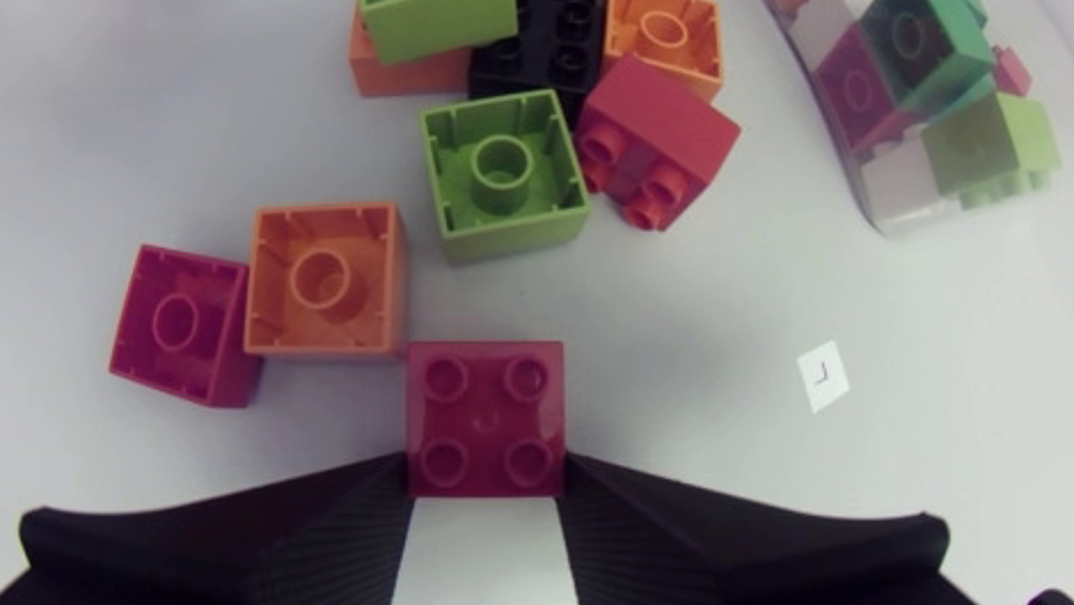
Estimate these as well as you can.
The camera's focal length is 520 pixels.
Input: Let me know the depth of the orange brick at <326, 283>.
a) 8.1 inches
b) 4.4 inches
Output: b
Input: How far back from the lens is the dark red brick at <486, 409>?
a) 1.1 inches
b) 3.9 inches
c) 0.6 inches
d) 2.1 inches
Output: b
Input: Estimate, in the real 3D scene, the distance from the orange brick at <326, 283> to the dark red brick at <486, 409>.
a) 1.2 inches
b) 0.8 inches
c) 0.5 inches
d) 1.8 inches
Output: d
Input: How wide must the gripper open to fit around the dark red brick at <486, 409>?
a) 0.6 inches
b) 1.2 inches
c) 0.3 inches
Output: b
